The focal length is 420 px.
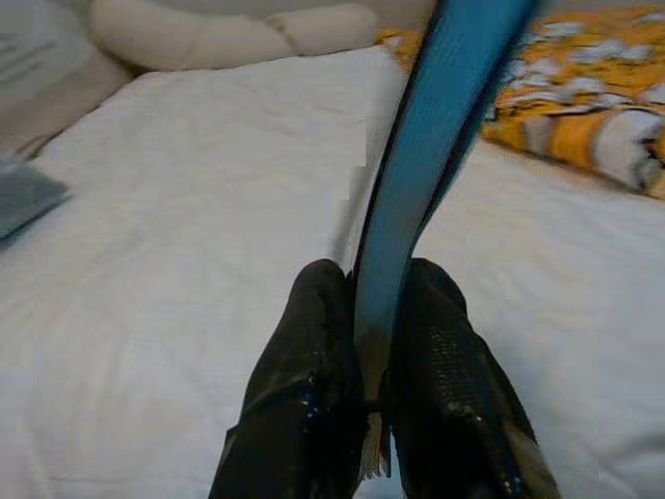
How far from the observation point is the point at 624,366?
0.302 metres

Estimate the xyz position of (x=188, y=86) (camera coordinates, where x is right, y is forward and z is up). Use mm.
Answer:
(-332, 968, 365)

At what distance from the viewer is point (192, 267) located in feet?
1.395

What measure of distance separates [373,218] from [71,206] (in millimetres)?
600

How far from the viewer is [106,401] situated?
309mm

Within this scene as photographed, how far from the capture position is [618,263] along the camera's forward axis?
382 mm

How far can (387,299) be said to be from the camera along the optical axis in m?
0.071

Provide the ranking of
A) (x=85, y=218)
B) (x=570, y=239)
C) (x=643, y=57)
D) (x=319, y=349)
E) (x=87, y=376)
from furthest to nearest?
(x=643, y=57) > (x=85, y=218) > (x=570, y=239) > (x=87, y=376) > (x=319, y=349)

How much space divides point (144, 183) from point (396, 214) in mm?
598

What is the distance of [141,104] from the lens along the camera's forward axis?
89.8 centimetres

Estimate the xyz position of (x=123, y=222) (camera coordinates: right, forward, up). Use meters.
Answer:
(-0.252, 0.505, 0.027)

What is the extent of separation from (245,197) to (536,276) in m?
0.345

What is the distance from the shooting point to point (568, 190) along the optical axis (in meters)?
0.481

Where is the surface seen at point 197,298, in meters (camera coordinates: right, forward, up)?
(-0.124, 0.388, -0.049)

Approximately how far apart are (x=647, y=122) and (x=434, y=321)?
0.541m

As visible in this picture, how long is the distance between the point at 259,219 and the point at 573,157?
1.270 feet

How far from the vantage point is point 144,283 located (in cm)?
41.0

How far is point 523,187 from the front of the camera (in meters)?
0.497

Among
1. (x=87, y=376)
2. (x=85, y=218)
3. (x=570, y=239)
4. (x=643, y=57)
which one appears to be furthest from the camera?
(x=643, y=57)

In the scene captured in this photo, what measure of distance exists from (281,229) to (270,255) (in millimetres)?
47

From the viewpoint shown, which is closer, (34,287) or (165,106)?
(34,287)

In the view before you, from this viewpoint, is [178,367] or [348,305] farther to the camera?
[178,367]

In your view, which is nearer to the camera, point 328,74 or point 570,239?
point 570,239
